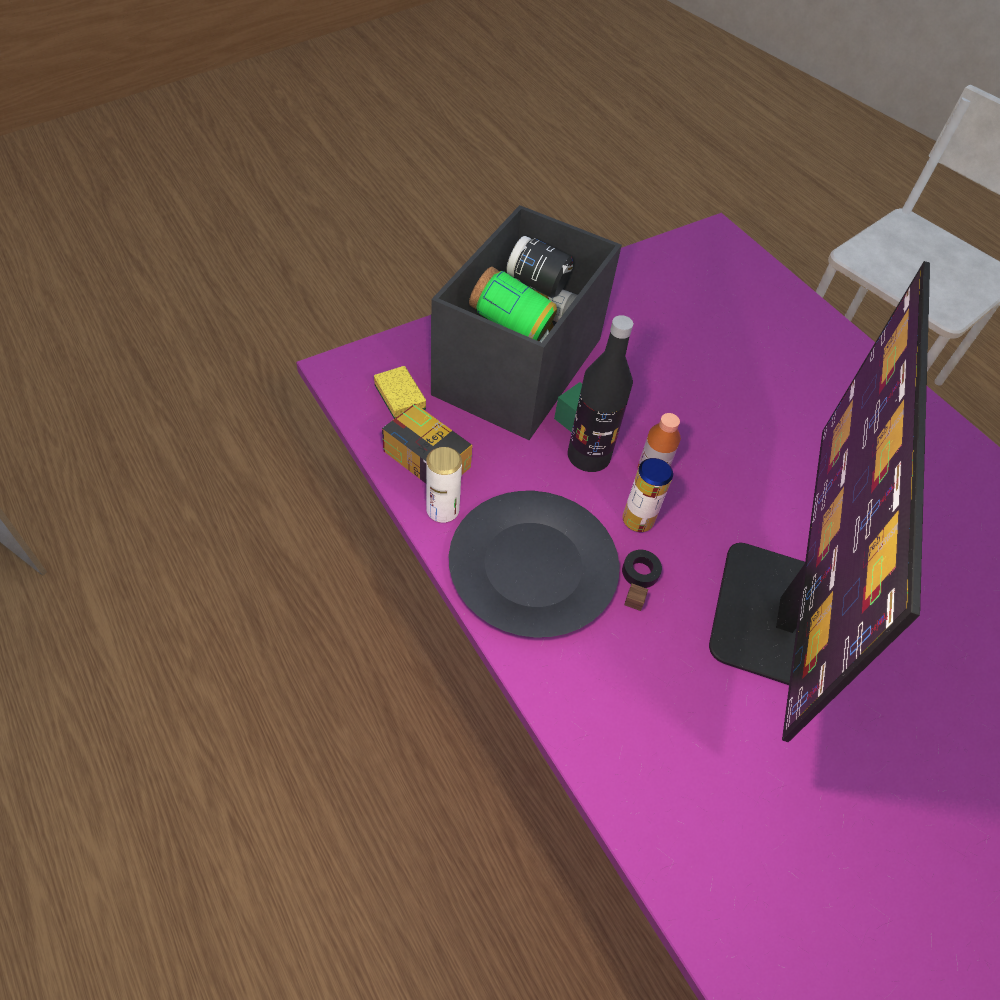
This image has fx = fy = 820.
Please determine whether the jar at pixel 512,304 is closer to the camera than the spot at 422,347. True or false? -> true
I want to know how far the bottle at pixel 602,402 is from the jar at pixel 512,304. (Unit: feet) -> The Euclidean distance from the bottle at pixel 602,402 to the jar at pixel 512,304 measures 0.7 feet.
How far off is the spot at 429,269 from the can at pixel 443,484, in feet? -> Taking depth into account, the can at pixel 443,484 and the spot at 429,269 are 6.3 feet apart.
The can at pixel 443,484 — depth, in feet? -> The depth of the can at pixel 443,484 is 4.0 feet.
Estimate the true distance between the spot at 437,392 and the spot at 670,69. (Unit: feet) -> The distance from the spot at 437,392 to the spot at 670,69 is 10.7 feet.
